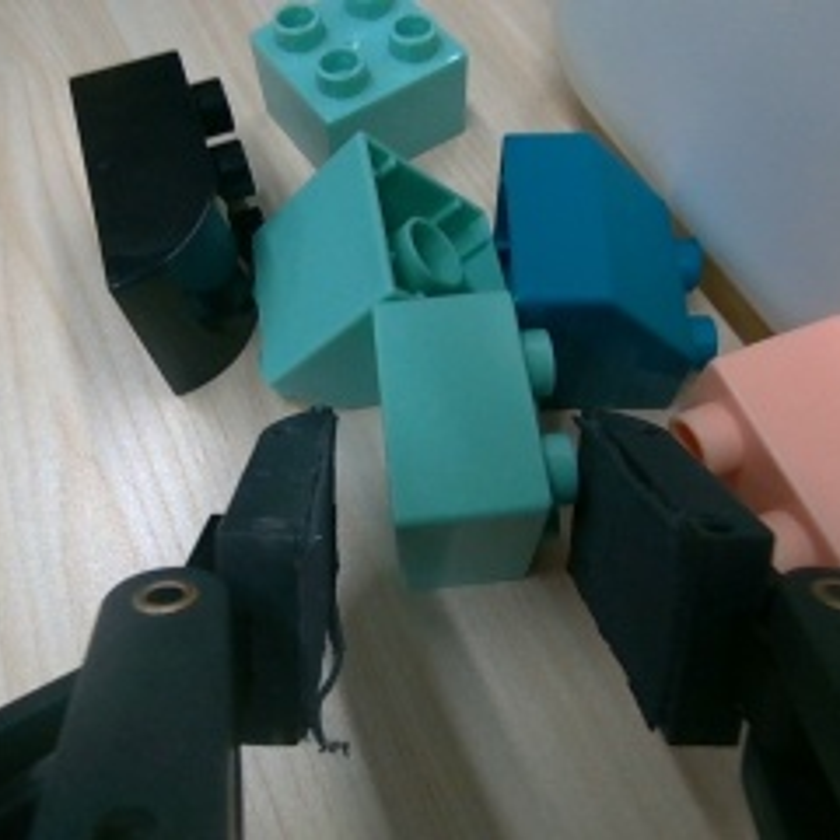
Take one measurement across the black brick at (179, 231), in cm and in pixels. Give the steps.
True size ≈ 5.5 cm
Endpoints: (136, 59), (215, 375)
Apparent size = √((215 - 136)² + (375 - 59)²) = 326 px
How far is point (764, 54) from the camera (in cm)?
9.7
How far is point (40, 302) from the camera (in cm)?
14.6
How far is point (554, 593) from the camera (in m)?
0.12
